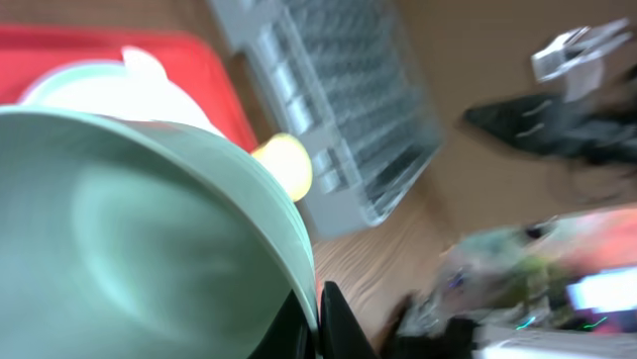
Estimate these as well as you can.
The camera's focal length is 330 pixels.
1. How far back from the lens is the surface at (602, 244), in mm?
1829 millimeters from the camera.
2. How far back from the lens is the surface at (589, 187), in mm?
775 millimeters from the camera.
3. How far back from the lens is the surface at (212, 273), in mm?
124 millimeters from the camera.
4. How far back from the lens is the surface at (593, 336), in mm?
429 millimeters from the camera.
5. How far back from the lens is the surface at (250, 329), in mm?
124 millimeters from the camera.
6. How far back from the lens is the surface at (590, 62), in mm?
331 millimeters from the camera.
